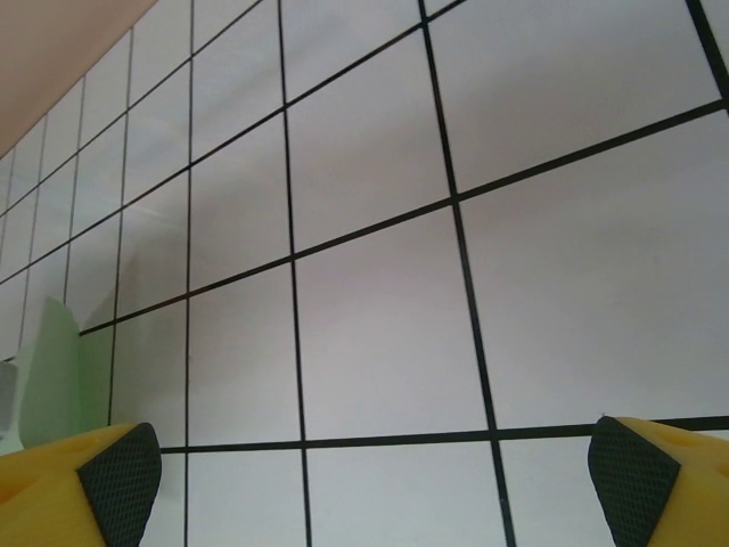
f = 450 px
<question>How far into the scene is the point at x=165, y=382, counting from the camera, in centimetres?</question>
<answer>30.6</answer>
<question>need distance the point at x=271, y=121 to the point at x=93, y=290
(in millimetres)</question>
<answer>236</answer>
